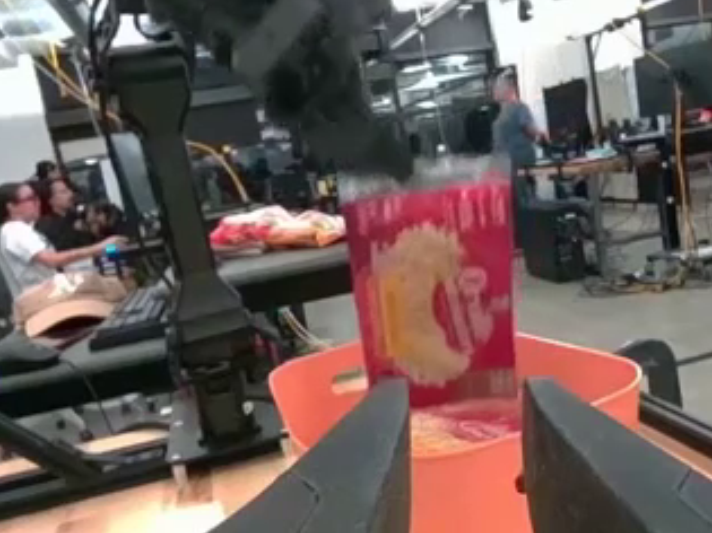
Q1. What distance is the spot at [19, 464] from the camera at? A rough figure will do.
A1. About 81 centimetres.

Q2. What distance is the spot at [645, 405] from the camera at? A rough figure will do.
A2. About 65 centimetres.

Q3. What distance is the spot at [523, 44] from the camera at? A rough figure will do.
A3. About 544 centimetres.

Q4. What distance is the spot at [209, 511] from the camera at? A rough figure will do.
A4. About 65 centimetres.

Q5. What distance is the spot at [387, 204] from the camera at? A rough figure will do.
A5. About 42 centimetres.

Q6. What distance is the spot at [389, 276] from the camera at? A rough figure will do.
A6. About 43 centimetres.

